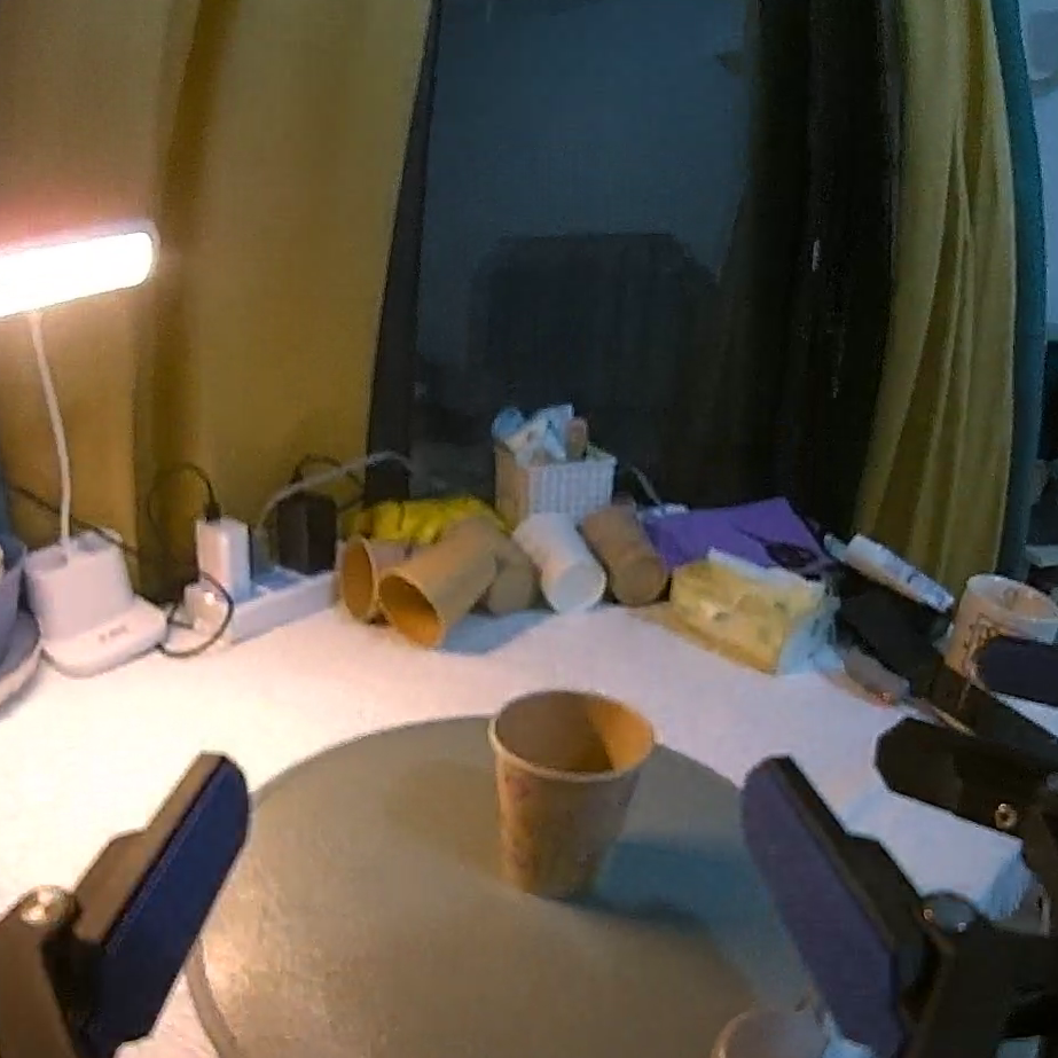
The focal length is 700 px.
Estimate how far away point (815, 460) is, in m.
1.156
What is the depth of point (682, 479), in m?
1.187
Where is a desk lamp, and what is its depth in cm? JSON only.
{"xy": [83, 601], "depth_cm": 48.2}
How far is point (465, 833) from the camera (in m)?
0.349
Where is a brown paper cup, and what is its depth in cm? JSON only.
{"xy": [566, 751], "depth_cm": 33.5}
